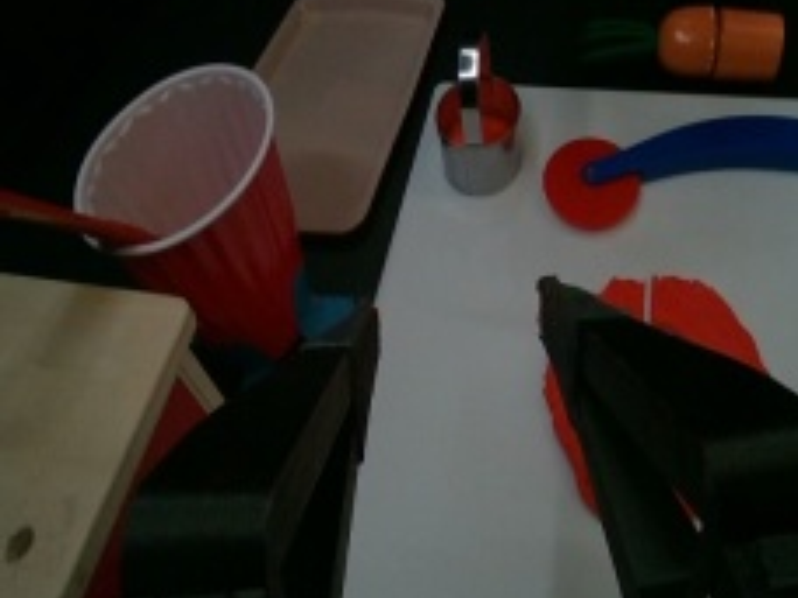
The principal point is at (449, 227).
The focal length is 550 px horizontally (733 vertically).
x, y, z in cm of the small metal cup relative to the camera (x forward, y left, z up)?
(29.6, -1.5, 4.1)
